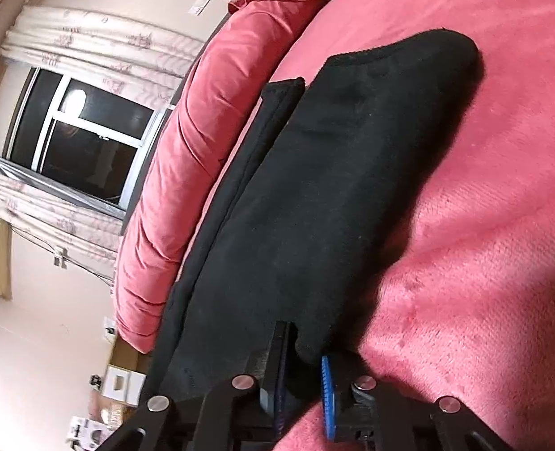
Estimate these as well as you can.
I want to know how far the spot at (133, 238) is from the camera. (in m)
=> Looks like 0.747 m.
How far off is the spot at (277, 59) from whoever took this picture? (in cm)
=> Approximately 56.1 cm.
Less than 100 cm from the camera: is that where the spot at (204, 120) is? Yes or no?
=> yes
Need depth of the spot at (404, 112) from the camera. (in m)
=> Somewhere near 0.103 m.
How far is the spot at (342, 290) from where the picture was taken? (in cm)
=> It's roughly 10.5 cm from the lens.
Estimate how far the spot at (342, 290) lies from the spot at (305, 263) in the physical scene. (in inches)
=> Approximately 1.0 in.
